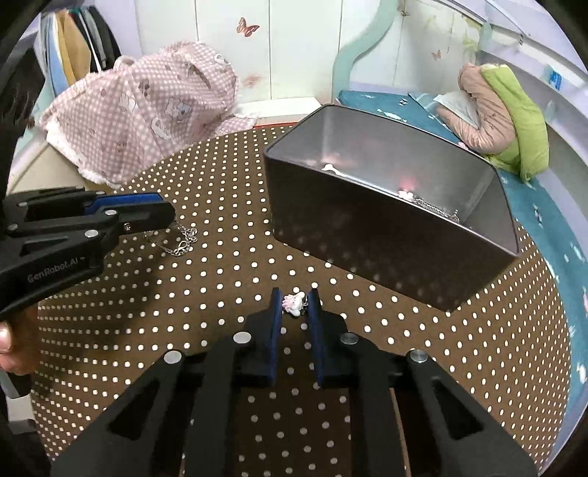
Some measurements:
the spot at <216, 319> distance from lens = 125 mm.
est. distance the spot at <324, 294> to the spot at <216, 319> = 67 mm.
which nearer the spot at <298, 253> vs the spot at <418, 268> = The spot at <418, 268>.
